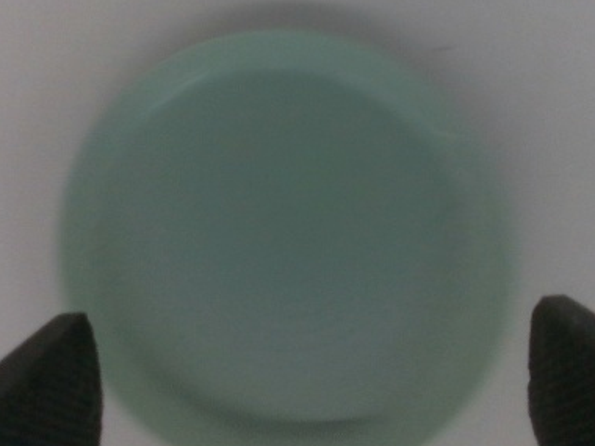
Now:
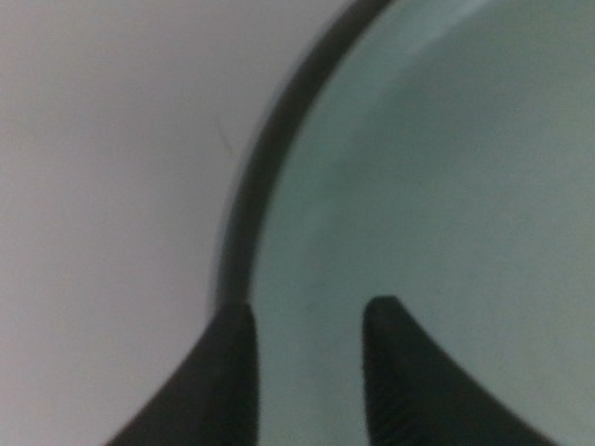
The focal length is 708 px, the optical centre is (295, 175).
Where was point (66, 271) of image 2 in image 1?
out of view
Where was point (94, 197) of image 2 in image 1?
out of view
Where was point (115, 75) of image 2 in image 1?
out of view
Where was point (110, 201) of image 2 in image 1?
out of view
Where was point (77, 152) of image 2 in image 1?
out of view
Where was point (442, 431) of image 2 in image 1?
on the gripper
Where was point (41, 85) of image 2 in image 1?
out of view
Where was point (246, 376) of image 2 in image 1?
on the gripper
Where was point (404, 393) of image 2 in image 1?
on the gripper
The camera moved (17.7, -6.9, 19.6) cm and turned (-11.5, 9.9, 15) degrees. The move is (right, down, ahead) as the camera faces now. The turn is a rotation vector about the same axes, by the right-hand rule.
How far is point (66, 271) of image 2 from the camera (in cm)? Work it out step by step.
Same point in image 1: out of view, so can't triangulate
Estimated depth ≈ 15.3 cm
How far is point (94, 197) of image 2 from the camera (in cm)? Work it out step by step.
Same point in image 1: out of view, so can't triangulate
Estimated depth ≈ 15.6 cm
